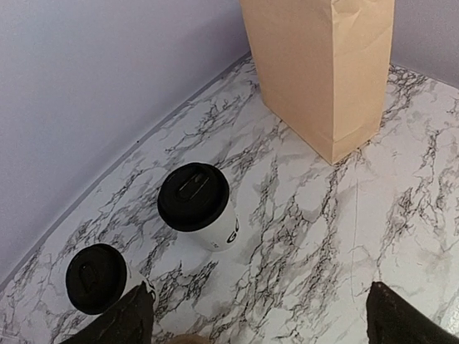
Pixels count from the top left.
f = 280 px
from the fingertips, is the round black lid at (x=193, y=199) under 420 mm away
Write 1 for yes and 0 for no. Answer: 1
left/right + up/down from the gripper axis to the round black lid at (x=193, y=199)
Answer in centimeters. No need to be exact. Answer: To center the round black lid at (x=193, y=199) on the tool axis, the gripper moves 7 cm left and 8 cm down.
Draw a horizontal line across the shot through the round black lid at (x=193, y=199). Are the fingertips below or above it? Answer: The fingertips appear below the round black lid at (x=193, y=199) in the shot.
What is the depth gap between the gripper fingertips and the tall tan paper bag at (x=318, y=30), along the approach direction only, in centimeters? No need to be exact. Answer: 26 cm in the pointing direction.
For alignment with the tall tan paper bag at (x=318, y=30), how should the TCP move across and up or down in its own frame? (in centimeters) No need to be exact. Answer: Move the gripper 7 cm right and 10 cm up.
